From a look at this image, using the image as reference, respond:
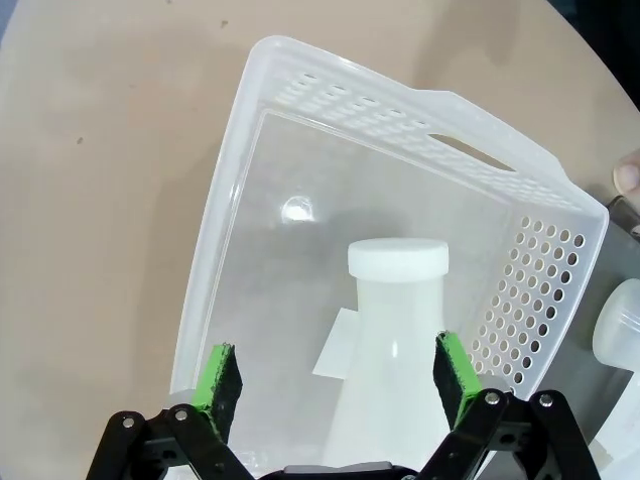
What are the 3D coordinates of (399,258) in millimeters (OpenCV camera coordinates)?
(36, 8, 162)

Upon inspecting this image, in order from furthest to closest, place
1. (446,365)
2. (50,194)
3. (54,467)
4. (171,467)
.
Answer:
(54,467) > (50,194) > (446,365) > (171,467)

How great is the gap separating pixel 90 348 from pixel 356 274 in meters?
0.166

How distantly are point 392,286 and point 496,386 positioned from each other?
7.3cm

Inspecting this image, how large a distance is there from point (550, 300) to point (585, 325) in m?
0.172

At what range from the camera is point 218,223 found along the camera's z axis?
0.380 ft

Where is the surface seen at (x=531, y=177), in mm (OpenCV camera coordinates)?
(104, -31, 159)

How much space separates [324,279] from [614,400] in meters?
0.500

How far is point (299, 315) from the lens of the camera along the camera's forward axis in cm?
21.4

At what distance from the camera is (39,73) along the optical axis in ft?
0.459

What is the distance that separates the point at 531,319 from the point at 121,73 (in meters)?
0.280

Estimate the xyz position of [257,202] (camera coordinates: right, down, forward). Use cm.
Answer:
(-3.3, -2.0, 19.0)

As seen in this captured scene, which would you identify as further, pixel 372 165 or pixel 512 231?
pixel 512 231

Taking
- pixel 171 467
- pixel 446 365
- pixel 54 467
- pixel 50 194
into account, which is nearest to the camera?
pixel 171 467

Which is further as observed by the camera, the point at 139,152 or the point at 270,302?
the point at 270,302

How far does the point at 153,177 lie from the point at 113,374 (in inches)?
4.96

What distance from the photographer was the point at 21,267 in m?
0.162

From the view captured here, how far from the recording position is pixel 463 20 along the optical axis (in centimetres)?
19.3

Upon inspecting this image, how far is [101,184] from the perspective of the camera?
0.167 m

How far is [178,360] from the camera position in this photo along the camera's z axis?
0.397 feet

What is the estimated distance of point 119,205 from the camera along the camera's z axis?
17.3 cm

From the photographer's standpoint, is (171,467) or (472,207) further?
(472,207)

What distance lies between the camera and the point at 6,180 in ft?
0.486
